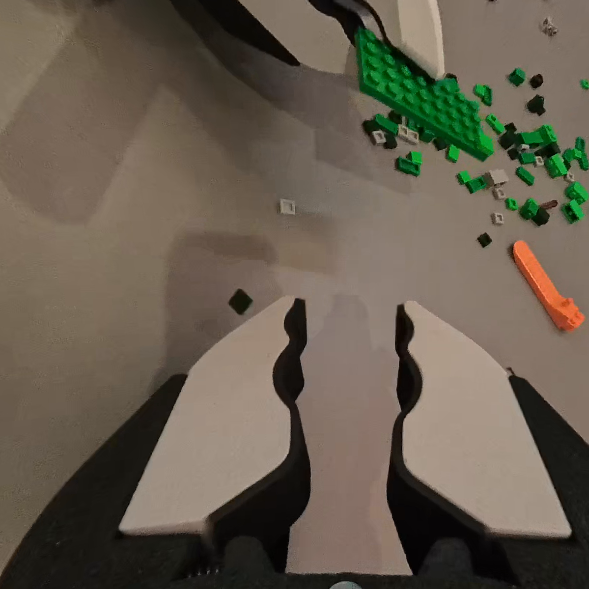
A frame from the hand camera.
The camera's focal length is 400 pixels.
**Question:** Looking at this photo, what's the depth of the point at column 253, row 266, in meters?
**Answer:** 0.200 meters

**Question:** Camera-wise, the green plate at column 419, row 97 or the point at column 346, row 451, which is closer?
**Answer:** The green plate at column 419, row 97

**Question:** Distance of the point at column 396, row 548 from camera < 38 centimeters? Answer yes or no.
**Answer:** Yes

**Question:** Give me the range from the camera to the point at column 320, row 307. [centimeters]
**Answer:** 20.3 centimeters

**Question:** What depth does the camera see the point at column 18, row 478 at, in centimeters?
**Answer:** 14.5 centimeters

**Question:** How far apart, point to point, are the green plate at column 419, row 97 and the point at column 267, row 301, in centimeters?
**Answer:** 10.8 centimeters

